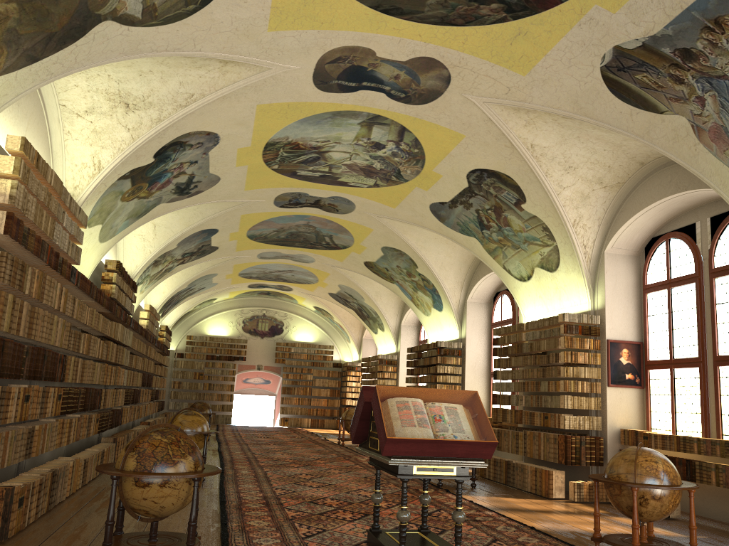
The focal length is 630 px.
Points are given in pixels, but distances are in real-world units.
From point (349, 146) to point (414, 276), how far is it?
8.76 meters

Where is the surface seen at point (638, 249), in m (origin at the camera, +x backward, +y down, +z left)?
(-13.90, -0.79, -6.03)

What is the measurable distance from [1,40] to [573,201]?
34.9 feet

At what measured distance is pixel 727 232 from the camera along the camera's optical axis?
457 inches

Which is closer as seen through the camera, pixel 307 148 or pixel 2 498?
pixel 2 498

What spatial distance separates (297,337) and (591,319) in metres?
26.0

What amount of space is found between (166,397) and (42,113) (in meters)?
27.3

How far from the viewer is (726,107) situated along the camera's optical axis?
29.1 feet

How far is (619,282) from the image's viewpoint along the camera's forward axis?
1378cm

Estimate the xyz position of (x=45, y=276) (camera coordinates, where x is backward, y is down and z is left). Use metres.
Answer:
(-9.24, -0.13, 4.66)

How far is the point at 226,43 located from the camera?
9.51 metres

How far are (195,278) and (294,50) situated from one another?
1812cm

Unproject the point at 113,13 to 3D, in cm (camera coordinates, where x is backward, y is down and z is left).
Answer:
(-766, -331, 305)

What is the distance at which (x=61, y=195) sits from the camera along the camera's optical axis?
31.7 ft

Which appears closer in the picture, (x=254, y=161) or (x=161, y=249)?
(x=254, y=161)

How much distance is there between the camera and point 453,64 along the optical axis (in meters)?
10.6

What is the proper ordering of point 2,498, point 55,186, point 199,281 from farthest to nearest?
point 199,281, point 55,186, point 2,498

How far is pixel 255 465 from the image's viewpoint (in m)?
15.9

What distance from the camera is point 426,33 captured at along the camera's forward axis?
987 centimetres

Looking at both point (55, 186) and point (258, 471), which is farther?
point (258, 471)

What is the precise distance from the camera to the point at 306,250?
25.0 metres

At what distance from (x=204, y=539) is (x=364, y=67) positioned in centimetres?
789

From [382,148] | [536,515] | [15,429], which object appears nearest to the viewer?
[15,429]
